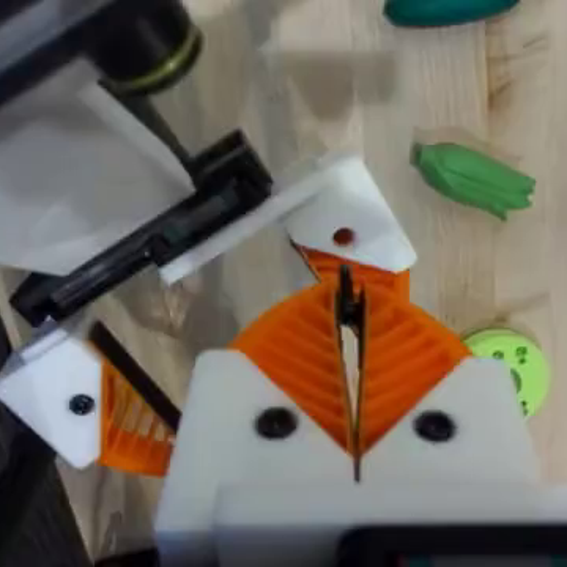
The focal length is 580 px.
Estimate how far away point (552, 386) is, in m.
0.496
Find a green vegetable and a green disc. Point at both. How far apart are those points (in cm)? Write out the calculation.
Green vegetable: pixel (468, 175), depth ≈ 38.7 cm
Green disc: pixel (496, 344), depth ≈ 45.0 cm
Offset in the image plane ≈ 12.6 cm
Depth offset = 45.0 − 38.7 = 6.3 cm
Total distance = √(offset in the image plane² + depth offset²) = √(12.6² + 6.3²) = 14.1 cm
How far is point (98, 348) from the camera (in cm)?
23.8
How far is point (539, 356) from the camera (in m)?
0.460
